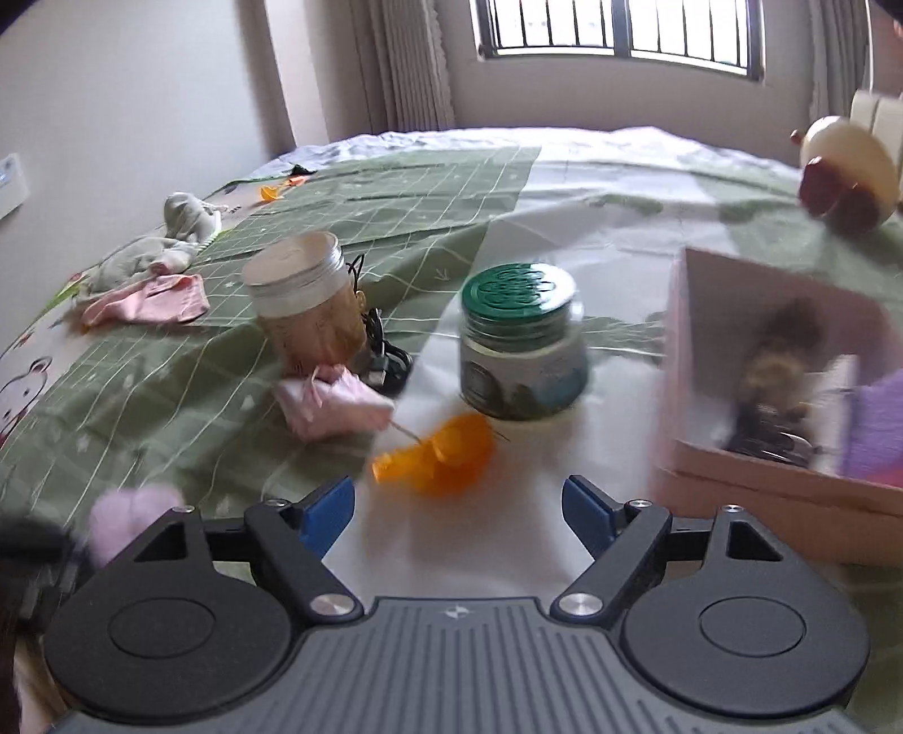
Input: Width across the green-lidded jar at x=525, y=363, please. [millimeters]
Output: 71
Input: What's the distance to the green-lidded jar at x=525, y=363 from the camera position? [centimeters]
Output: 22.6
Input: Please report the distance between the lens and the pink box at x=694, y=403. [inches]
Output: 9.7
